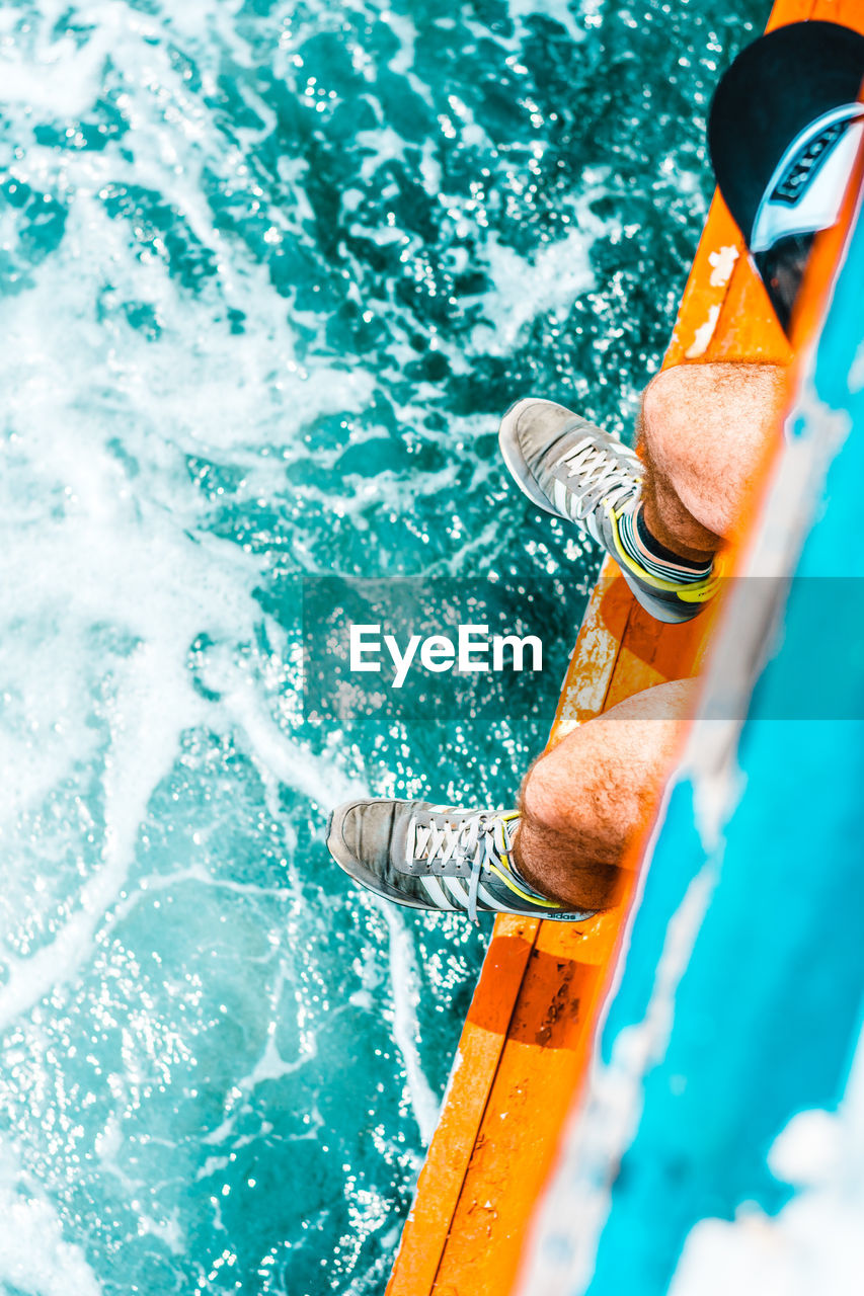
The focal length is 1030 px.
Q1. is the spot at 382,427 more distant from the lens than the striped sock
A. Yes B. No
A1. A. Yes

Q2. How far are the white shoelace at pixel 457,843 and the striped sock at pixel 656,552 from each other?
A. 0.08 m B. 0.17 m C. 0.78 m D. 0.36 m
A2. D. 0.36 m

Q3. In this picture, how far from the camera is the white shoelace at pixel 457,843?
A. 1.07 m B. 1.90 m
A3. A. 1.07 m

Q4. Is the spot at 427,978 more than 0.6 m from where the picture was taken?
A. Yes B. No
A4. A. Yes

